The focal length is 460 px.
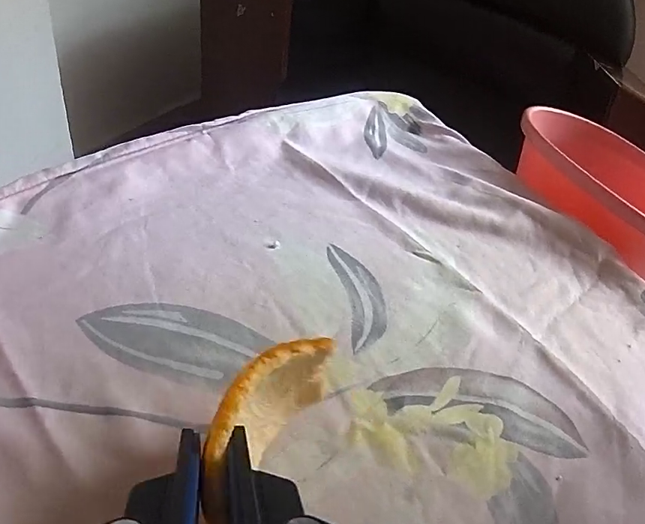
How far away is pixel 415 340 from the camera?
0.201 m

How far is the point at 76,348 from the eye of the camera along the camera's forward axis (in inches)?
6.42

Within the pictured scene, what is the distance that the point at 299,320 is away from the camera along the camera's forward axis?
0.197 metres

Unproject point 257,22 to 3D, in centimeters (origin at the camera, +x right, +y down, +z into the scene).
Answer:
(-9.2, -43.4, 74.7)

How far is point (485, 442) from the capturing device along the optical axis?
166mm

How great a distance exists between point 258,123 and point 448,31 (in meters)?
0.949

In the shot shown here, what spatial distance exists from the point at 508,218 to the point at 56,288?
264 millimetres

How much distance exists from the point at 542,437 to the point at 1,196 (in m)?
0.299

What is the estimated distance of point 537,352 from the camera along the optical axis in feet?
0.686

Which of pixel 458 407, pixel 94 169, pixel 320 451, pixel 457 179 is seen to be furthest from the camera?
pixel 457 179

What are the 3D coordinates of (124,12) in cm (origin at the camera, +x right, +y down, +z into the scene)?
(-46.4, -67.1, 99.6)

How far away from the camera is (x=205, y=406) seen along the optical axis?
157mm

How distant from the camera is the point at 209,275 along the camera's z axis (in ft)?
0.679

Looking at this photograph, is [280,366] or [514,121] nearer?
[280,366]

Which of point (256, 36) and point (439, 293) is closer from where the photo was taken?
point (439, 293)

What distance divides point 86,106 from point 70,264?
1.035m

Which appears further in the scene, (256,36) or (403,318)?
(256,36)

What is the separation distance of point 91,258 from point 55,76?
0.661 meters

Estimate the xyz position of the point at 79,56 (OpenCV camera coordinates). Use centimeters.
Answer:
(-55.3, -52.7, 93.6)

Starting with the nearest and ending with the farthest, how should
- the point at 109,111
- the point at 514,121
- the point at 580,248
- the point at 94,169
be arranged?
the point at 94,169, the point at 580,248, the point at 514,121, the point at 109,111

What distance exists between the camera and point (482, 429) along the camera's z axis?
0.171 metres

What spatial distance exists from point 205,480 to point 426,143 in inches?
12.32

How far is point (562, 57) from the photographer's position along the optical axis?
0.933 meters
